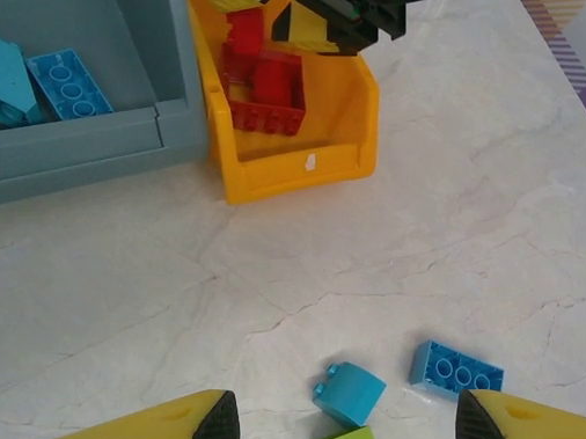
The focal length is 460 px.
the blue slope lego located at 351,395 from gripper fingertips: 20.3 cm
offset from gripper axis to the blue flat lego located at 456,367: 8.1 cm to the right; 15.2 cm down
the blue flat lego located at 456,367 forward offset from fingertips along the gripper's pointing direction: 18.5 cm
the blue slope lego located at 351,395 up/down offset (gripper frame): 14.0 cm down
